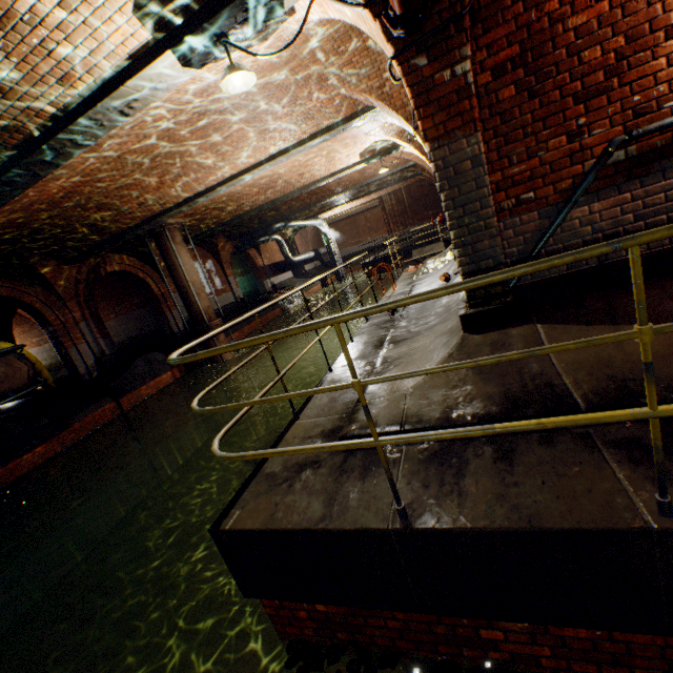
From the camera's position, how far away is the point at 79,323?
13.1m

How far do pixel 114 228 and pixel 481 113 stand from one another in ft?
37.2

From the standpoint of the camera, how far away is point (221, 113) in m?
6.50

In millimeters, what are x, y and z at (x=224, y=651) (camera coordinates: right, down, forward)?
(-2337, 6573, 7023)

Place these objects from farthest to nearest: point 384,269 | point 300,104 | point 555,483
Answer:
point 384,269, point 300,104, point 555,483

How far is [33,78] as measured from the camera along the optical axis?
12.6 ft

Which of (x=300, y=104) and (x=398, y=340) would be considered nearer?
(x=398, y=340)

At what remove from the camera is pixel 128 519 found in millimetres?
11078

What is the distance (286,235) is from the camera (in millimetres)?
29562

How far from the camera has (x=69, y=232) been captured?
33.2 ft

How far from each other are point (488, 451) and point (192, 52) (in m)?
5.20

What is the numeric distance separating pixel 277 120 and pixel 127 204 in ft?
16.5

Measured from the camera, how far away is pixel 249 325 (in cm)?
1964

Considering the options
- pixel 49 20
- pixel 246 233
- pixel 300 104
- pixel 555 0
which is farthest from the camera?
pixel 246 233

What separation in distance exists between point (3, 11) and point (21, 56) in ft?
1.70

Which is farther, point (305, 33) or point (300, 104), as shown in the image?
point (300, 104)

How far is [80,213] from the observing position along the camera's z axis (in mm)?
9094

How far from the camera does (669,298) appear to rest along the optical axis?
281 cm

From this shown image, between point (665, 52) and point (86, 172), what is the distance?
8.79 m

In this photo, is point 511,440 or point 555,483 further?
point 511,440

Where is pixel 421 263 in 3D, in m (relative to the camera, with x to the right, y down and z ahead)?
(3.43, -2.96, 13.62)

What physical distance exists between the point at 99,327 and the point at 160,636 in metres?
11.1

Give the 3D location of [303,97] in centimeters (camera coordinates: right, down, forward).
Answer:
(-68, -490, 689)
